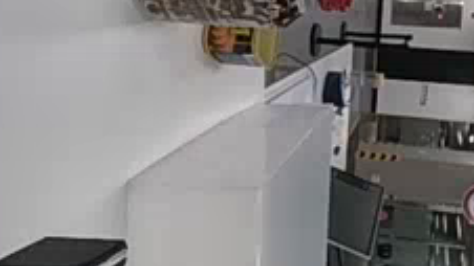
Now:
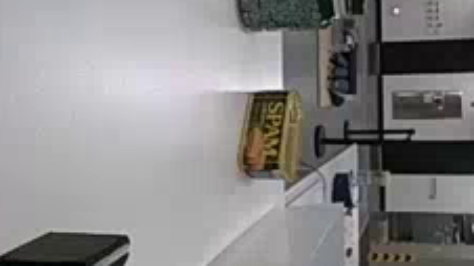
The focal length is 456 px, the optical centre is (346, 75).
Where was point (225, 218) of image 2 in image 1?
[185, 108]
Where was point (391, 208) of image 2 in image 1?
[381, 110]
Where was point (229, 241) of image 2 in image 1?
[191, 134]
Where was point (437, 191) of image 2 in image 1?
[428, 98]
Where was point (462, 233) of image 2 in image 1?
[447, 139]
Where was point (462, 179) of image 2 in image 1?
[454, 88]
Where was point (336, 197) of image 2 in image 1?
[327, 96]
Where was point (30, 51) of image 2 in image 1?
out of view
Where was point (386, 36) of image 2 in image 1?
out of view
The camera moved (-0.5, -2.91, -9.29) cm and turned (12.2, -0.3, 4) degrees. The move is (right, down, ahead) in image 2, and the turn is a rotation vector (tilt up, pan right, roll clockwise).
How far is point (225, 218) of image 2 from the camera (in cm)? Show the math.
In image 1: (185, 108)
Lens distortion: small
With the camera's turn undone = (185, 108) rotated by (-12.2, 0.3, -4) degrees = (187, 220)
Disparity in x = 187 - 225 = -38 px
Pixels from centre = 187 - 346 = -159 px
Depth = (focal length * move right - pixels from centre * move ahead) / disparity = (456 * (-0.5) - (-159) * (-9.29)) / (-38) = (-228 - 1477.11) / (-38) = -1705.11 / (-38) = 44.9 cm
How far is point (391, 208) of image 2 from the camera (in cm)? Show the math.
In image 1: (381, 110)
Lens distortion: small
With the camera's turn undone = (381, 110) rotated by (-12.2, 0.3, -4) degrees = (391, 208)
Disparity in x = 391 - 391 = 0 px, too small to triangulate
Estimated depth ≈ 1068.2 cm
